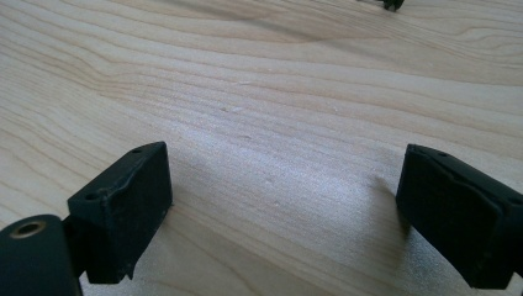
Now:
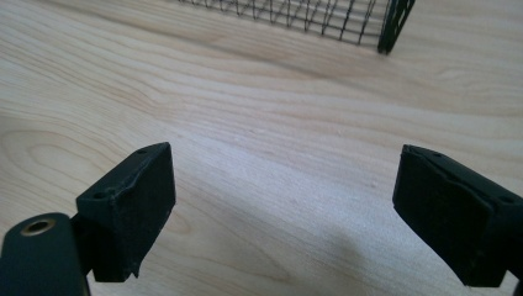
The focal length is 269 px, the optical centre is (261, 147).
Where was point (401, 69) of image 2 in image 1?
[413, 29]
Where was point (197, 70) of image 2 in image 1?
[157, 33]
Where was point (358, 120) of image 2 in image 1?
[359, 93]
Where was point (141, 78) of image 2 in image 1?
[84, 43]
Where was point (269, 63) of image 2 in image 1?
[248, 23]
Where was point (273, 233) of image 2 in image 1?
[248, 245]
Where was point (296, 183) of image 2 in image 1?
[280, 177]
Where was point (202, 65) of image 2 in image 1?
[164, 27]
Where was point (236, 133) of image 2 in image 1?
[203, 113]
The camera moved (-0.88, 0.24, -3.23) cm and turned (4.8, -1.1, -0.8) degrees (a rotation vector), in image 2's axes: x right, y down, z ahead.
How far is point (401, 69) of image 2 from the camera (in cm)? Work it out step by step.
Match in image 1: (413, 29)
Lens distortion: small
Corrected for the turn = (413, 29) rotated by (-4.8, 1.1, 0.8) degrees = (416, 56)
Disparity in x = 416 - 401 = 15 px
Pixels from centre = 416 - 261 = 155 px
Depth = (focal length * move right - pixels from centre * move ahead) / disparity = (269 * (-0.88) - 155 * (-3.23)) / 15 = (-236.72 - (-500.65)) / 15 = 263.93 / 15 = 17.6 cm
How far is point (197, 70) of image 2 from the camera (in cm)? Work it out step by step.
Match in image 1: (157, 33)
Lens distortion: small
Corrected for the turn = (157, 33) rotated by (-4.8, 1.1, 0.8) degrees = (167, 58)
Disparity in x = 167 - 197 = -30 px
Pixels from centre = 167 - 261 = -94 px
Depth = (focal length * move right - pixels from centre * move ahead) / disparity = (269 * (-0.88) - (-94) * (-3.23)) / (-30) = (-236.72 - 303.62) / (-30) = -540.34 / (-30) = 18.0 cm
